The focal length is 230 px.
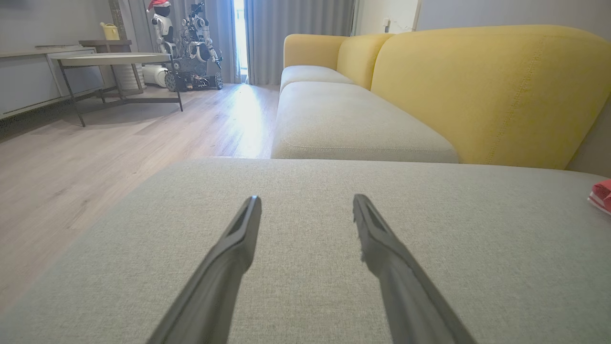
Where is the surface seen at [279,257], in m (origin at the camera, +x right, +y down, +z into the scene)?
(-0.029, 0.083, 0.255)

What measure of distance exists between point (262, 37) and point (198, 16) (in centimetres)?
84.8

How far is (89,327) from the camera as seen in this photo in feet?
0.624

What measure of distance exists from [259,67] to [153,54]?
1844 mm

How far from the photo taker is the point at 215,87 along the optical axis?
306.0cm

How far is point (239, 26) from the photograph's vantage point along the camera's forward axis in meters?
3.247

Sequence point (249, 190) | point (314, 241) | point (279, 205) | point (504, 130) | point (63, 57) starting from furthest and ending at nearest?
point (63, 57) → point (504, 130) → point (249, 190) → point (279, 205) → point (314, 241)

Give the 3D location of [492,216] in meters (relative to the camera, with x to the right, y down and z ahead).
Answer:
(0.264, 0.048, 0.321)

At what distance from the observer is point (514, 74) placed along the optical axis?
0.572 meters

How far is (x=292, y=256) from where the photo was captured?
256 millimetres

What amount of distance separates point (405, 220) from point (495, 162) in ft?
1.829

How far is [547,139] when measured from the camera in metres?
0.616

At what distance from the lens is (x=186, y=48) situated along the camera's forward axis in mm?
2920

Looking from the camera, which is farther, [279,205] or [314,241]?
[279,205]

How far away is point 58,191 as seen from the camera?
96.8 centimetres

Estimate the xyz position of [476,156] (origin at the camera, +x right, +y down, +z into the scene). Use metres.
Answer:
(0.515, -0.077, 0.691)

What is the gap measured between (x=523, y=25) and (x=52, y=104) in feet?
9.118

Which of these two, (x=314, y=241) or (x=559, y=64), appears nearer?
(x=314, y=241)

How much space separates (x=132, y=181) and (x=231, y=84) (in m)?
2.753

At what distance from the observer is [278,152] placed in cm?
68.7

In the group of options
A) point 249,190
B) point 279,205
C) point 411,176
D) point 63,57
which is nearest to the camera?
point 279,205

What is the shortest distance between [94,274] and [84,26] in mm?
3245

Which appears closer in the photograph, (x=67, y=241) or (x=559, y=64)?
(x=559, y=64)
